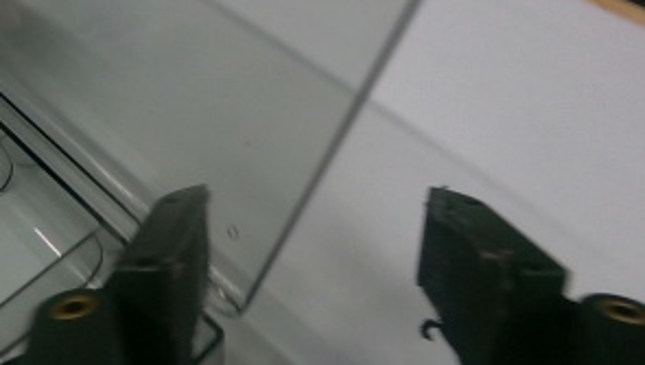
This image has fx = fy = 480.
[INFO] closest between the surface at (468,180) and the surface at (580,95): the surface at (468,180)
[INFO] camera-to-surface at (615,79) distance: 27.8 cm
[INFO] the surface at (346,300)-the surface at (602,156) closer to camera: the surface at (346,300)
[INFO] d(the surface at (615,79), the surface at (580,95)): 2.7 cm
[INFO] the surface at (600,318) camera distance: 6.6 cm
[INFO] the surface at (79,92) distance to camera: 21.8 cm
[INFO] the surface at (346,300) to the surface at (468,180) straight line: 8.4 cm
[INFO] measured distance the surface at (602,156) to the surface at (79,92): 25.2 cm
